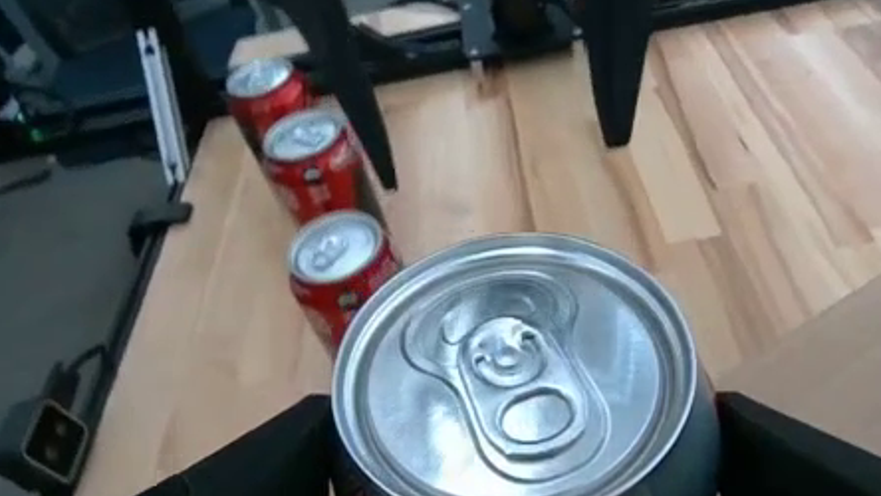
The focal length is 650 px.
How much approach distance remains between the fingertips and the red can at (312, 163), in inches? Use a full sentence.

The gripper's remaining advance to be level with the red can at (312, 163) is 13.1 in.

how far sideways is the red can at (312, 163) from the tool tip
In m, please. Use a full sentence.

Relative to the jaws, the side-to-side position of the red can at (312, 163) is 0.113 m left.

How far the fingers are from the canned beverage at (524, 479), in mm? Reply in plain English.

Straight-line range from the fingertips to the canned beverage at (524, 479): 26 mm.

